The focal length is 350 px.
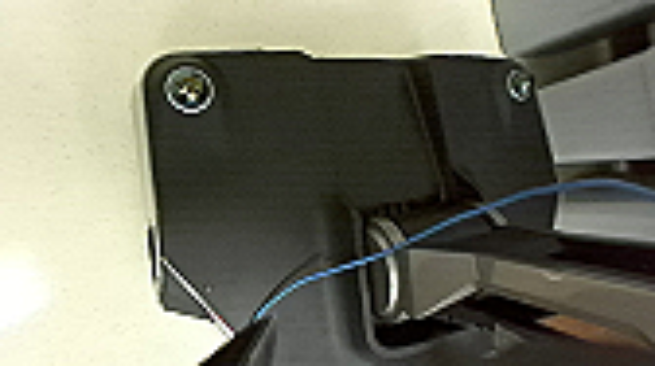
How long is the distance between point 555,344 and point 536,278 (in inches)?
3.50

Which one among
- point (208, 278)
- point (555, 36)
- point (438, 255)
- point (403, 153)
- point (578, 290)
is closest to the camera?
point (578, 290)

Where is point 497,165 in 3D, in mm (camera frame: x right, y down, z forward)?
(275, -27, 575)

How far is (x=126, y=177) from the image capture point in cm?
65.0

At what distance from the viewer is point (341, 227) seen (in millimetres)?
451

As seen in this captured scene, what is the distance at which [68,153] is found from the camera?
0.62 metres

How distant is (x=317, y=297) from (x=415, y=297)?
0.398ft

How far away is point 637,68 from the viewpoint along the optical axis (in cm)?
66.8

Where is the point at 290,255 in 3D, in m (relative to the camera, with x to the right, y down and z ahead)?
(-0.045, 0.089, 0.433)

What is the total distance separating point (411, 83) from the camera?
58.8cm

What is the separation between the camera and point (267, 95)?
46.2 centimetres

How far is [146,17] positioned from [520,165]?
0.73 m

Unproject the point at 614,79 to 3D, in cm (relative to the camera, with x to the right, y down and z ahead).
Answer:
(57.7, -20.7, 71.4)

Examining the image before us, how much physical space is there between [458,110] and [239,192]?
36.4cm

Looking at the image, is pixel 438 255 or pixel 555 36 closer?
pixel 438 255

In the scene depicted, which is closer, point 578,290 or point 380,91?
point 578,290

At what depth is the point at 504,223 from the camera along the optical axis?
439 millimetres

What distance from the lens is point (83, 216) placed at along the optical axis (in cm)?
62.5

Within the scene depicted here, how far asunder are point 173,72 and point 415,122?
1.187ft

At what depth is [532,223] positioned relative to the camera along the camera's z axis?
584 millimetres

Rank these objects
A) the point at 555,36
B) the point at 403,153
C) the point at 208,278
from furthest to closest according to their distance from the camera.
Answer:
1. the point at 555,36
2. the point at 403,153
3. the point at 208,278

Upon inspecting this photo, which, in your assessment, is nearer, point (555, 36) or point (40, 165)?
point (40, 165)

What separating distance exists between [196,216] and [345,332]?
227mm
